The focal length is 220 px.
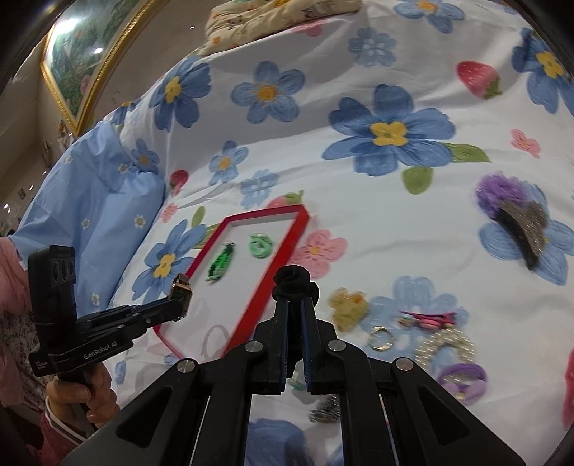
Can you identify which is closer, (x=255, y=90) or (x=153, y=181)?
(x=255, y=90)

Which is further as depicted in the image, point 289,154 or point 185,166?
point 185,166

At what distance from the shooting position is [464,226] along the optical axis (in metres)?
0.209

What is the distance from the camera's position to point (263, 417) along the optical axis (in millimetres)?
174

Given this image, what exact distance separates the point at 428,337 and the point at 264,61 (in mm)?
591

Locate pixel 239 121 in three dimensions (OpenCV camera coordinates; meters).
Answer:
(-0.134, -0.322, 0.493)

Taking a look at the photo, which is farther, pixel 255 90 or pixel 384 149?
pixel 255 90

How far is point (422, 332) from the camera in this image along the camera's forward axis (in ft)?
0.564

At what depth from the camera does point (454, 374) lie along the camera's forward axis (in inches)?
4.94

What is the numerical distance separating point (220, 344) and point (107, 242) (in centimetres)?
62.2

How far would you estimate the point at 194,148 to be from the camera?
0.589 m

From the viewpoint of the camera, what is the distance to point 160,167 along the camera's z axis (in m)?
0.683

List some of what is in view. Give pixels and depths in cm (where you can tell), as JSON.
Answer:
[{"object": "watch", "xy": [181, 295], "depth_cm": 20.6}, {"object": "pearl bracelet", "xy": [446, 340]}, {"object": "silver ring", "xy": [380, 338]}, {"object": "purple scrunchie", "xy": [463, 380]}, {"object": "black scrunchie", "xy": [294, 281], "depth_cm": 12.3}]

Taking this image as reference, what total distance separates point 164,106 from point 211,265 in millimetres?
526

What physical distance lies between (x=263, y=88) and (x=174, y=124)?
30.8 centimetres

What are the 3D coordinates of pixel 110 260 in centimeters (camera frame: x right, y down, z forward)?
(-60.2, 4.8, 55.3)

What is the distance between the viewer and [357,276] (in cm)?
24.6

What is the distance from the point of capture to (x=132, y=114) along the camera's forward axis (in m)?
0.580
